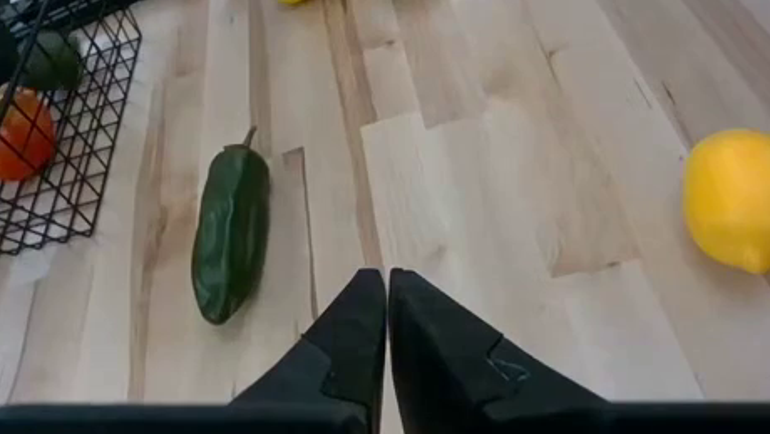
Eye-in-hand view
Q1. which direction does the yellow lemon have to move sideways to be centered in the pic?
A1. left

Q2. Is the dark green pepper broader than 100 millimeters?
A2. no

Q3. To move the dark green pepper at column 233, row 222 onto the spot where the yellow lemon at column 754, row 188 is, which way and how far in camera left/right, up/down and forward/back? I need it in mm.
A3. 240 millimeters to the right, 19 millimeters up, 117 millimeters back

